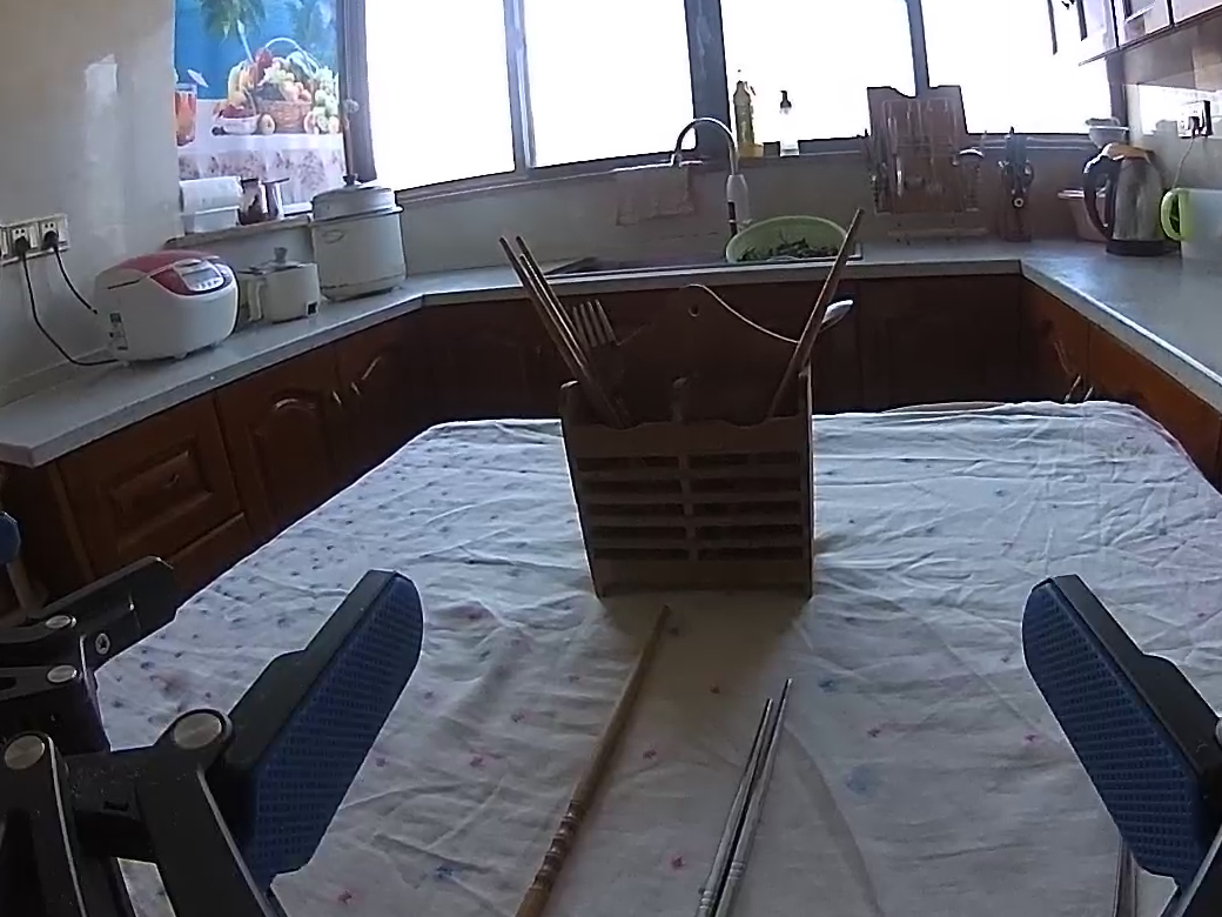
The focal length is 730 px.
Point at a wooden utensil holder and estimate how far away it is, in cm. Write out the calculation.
Position in the image: (692, 501)
Edges: (574, 490), (812, 483)
Apparent size = √((812 − 574)² + (490 − 483)²) = 238 px
Physical size ≈ 14.5 cm
Depth = focal length × physical size ÷ apparent size = 730 × 14.5 ÷ 238 = 44.5 cm
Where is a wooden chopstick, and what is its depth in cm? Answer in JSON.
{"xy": [633, 687], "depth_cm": 35.3}
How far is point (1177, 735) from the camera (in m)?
0.06
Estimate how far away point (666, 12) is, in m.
2.17
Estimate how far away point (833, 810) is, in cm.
26.2
